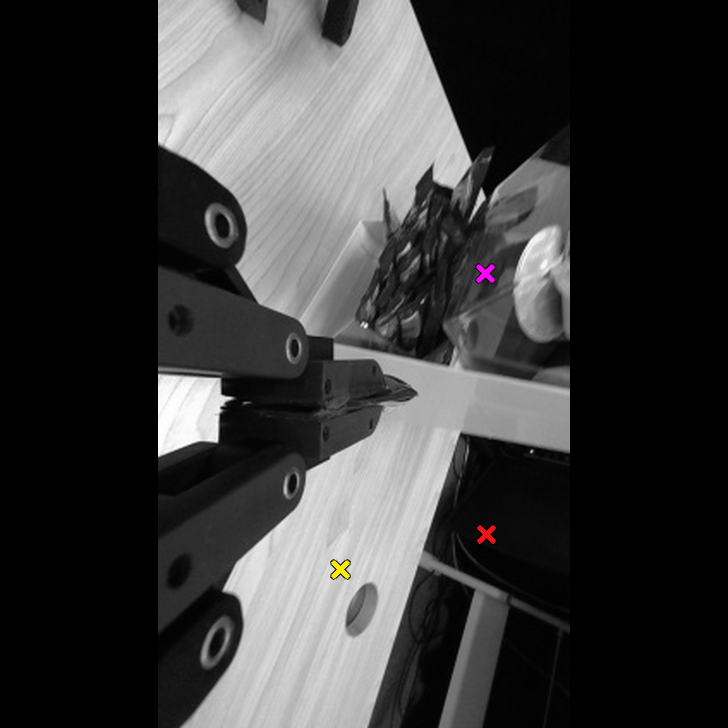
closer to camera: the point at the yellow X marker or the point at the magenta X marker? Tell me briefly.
The point at the magenta X marker.

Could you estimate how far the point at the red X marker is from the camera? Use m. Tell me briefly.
1.466 m or so.

